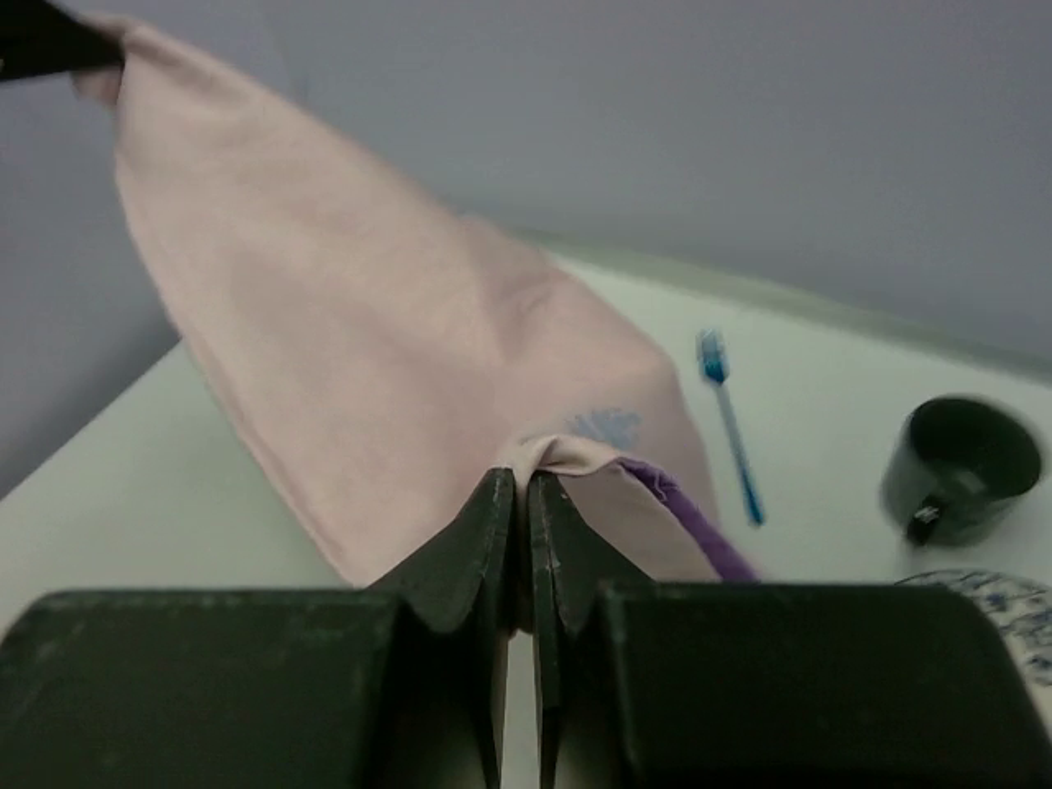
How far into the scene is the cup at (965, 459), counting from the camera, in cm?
The cup at (965, 459) appears at a camera distance of 49.8 cm.
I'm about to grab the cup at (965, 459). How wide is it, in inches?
The real width of the cup at (965, 459) is roughly 4.3 in.
